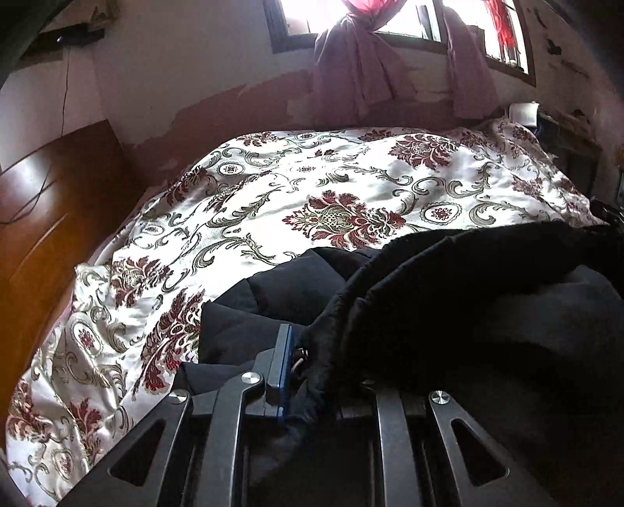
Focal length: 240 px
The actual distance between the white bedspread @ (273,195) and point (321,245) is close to 6.3 inches.
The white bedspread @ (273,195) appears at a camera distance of 16.7 inches.
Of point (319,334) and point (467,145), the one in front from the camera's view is point (319,334).
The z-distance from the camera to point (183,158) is 41.9 inches.
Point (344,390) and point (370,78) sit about 46.1 inches from each other.
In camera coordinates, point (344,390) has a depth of 3.2 inches.
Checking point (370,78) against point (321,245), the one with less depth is point (321,245).
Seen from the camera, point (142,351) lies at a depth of 11.0 inches.
